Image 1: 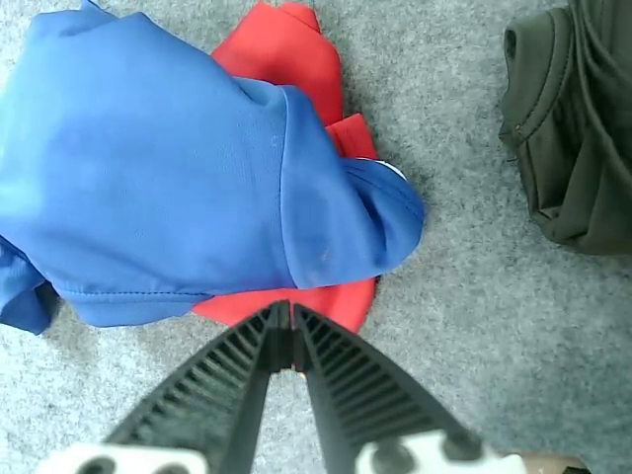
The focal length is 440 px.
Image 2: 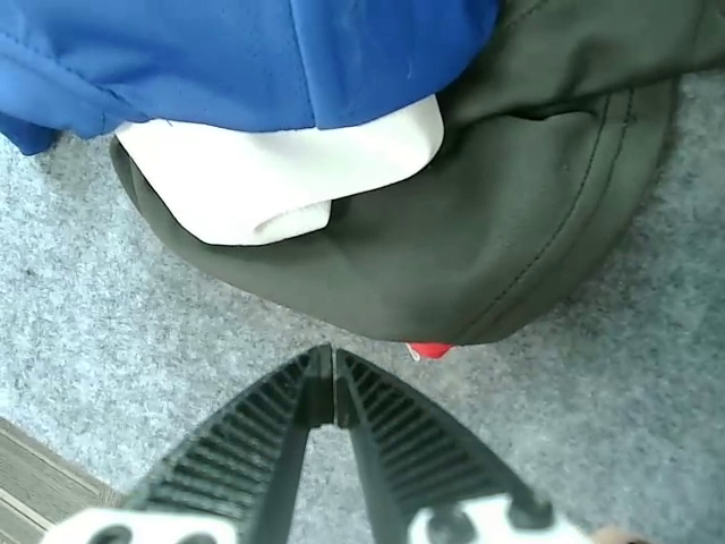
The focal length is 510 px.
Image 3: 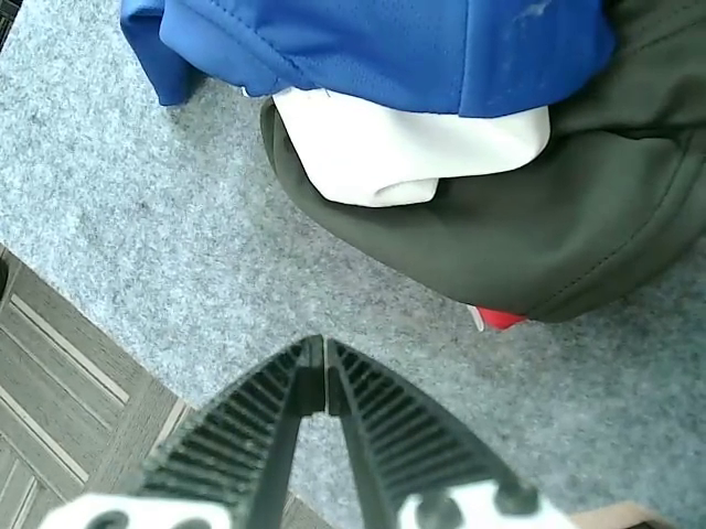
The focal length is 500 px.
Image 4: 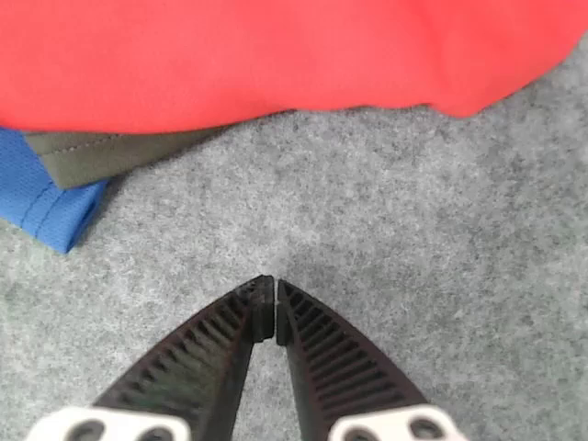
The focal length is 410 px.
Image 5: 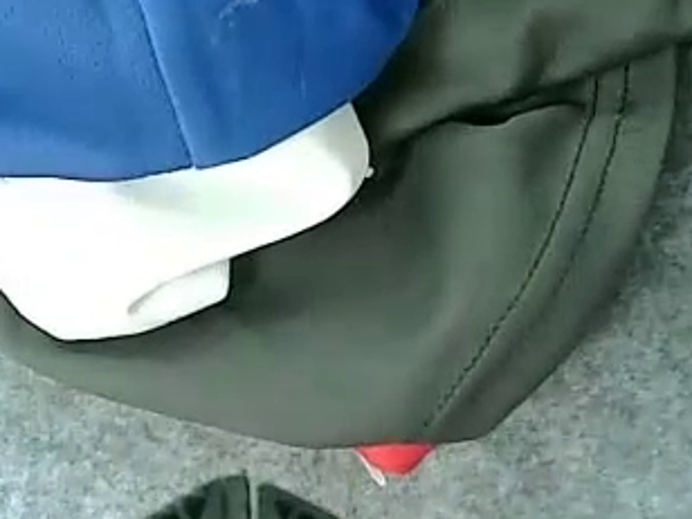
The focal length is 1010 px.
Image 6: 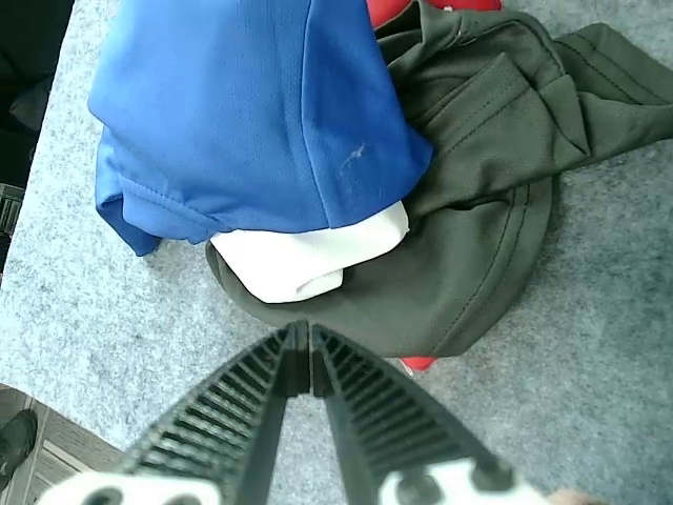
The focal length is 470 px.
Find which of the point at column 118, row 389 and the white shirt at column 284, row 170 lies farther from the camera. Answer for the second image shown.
The farther one is the point at column 118, row 389.
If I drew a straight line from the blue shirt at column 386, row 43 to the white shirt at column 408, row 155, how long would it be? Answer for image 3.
My estimate is 1.6 inches.
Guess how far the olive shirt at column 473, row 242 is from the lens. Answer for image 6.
Close to 8.3 inches.
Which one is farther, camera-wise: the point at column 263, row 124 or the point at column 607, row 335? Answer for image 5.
That's the point at column 607, row 335.
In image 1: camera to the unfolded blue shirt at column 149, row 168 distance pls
Roughly 8.1 inches.
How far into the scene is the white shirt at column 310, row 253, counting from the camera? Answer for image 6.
8.6 inches, roughly.
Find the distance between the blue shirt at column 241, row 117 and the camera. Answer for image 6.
7.1 inches.
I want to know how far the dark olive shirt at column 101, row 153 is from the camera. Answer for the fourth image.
Looks like 5.2 inches.
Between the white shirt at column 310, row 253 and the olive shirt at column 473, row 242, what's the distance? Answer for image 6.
They're about 2.9 inches apart.
